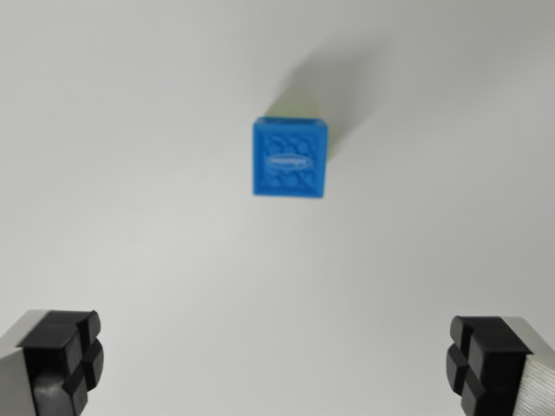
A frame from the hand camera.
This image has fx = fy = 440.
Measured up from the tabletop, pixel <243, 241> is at 0.00 m.
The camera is 0.42 m above the tabletop.
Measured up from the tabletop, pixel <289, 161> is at 0.10 m.
